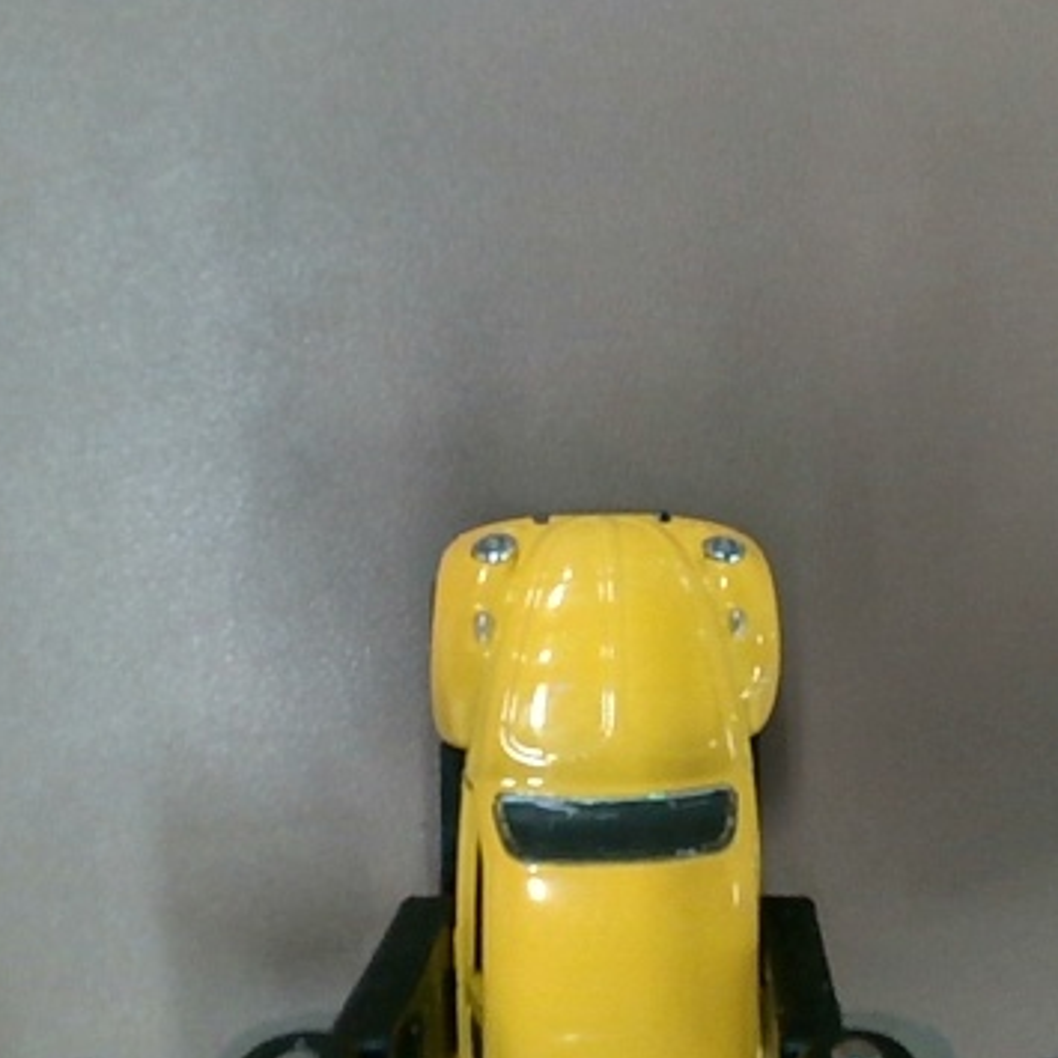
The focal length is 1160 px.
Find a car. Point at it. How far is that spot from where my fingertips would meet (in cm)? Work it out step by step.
Where the fingertips would meet: at (604, 959), depth ≈ 16.4 cm
Car: at (603, 645), depth ≈ 14.2 cm
Ahead = object depth - fingertip depth = 14.2 - 16.4 = -2.2 cm
Right of the fingertips ≈ 0.1 cm
Down from the fingertips ≈ -4.7 cm
Total distance = √(ahead² + right² + down²) = √((-2.2)² + 0.1² + (-4.7)²) = 5.2 cm
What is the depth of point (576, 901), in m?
0.14
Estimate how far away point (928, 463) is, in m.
0.18
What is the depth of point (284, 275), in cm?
16.4
